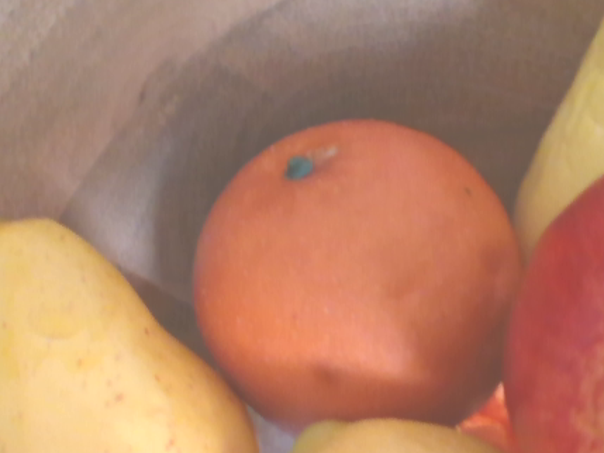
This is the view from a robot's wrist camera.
between the yellow pear @ <58, 401> and the spot at <135, 87> which is further from camera Answer: I think the spot at <135, 87>.
Using depth, how far is the spot at <168, 144> from the yellow pear @ <58, 401> (cm)? Answer: About 7.0 cm.
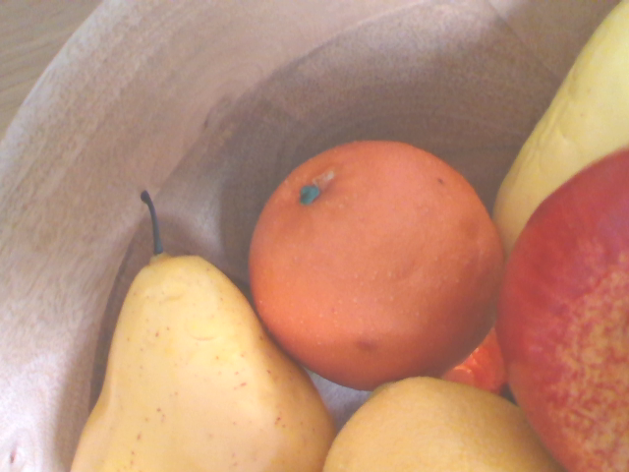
Using depth, how far is the pear @ <196, 373> from the orange @ <373, 261> (cm)? Answer: About 4.7 cm.
